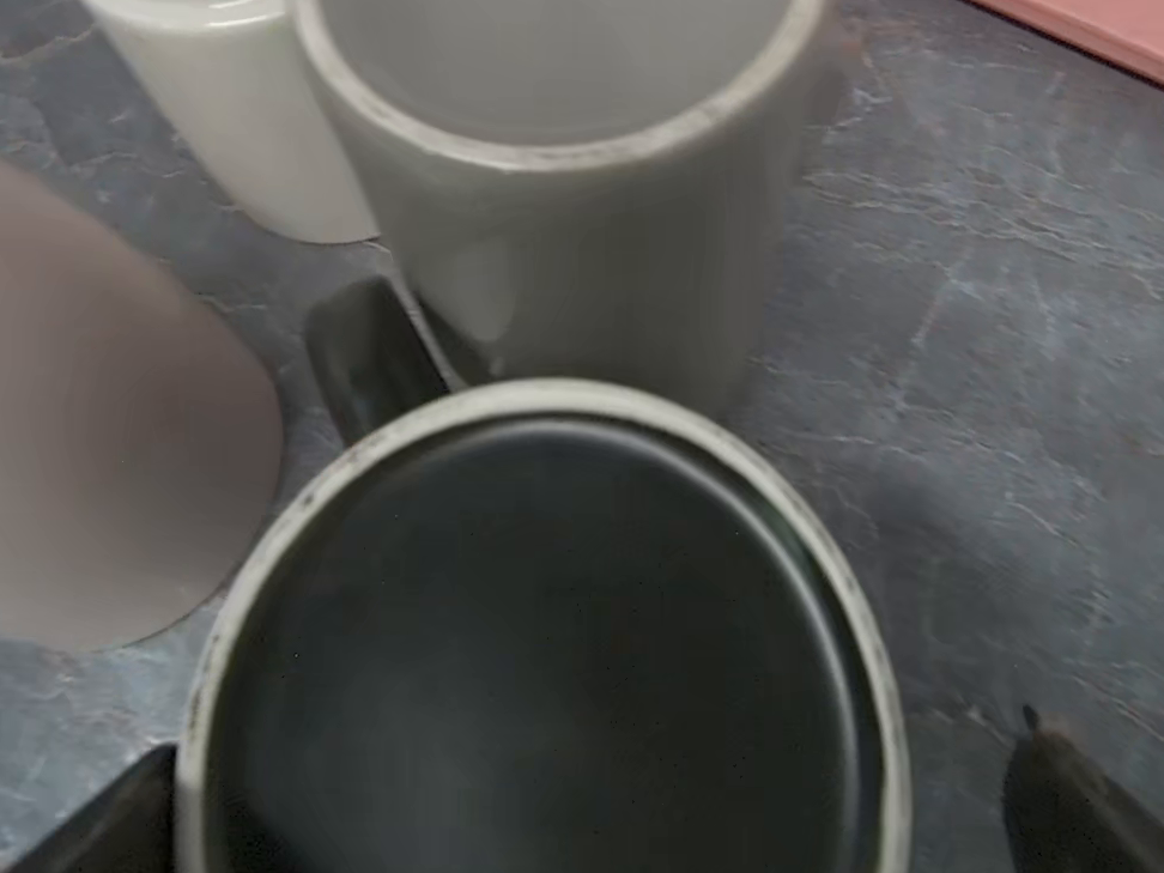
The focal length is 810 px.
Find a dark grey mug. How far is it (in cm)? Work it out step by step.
Location: (544, 708)
Opposite edges: (187, 726), (903, 726)
Span in pixels = 903 - 187 = 716 px
Physical span ~ 7.6 cm
Depth = focal length * physical span / span in pixels = 810 * 7.6 / 716 = 8.6 cm
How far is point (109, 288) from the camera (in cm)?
14.6
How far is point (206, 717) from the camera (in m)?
0.087
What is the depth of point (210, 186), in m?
0.238
